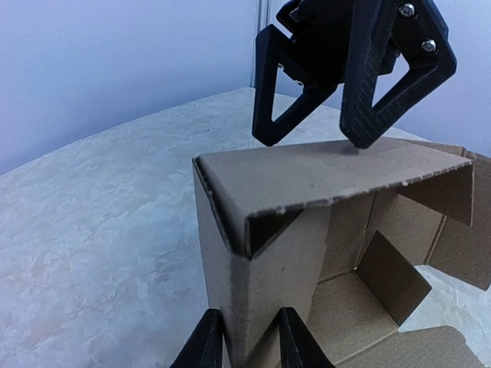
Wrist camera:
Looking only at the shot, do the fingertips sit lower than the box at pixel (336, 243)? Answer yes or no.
yes

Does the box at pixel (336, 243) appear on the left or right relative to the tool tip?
right

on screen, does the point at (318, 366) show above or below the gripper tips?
below

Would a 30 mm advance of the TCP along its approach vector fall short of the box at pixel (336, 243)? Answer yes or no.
yes

